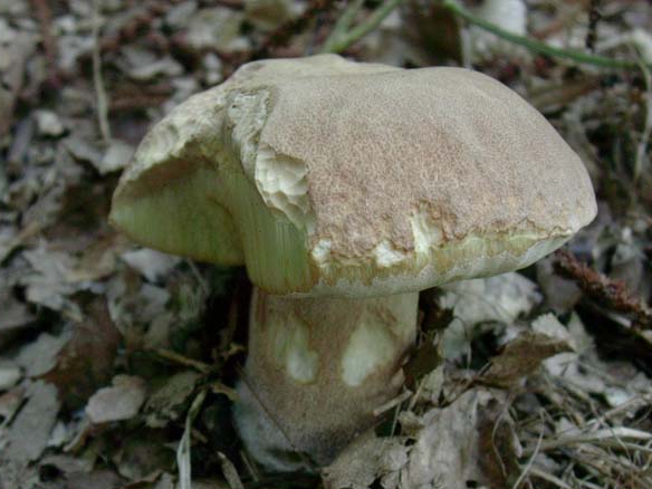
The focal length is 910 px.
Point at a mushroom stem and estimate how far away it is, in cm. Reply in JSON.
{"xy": [319, 373], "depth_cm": 23.0}
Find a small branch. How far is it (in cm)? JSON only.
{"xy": [620, 299], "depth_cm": 25.5}
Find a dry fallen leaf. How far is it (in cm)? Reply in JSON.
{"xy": [364, 466], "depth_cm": 22.0}
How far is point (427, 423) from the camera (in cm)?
22.8
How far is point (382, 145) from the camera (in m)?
0.187
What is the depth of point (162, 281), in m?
0.298
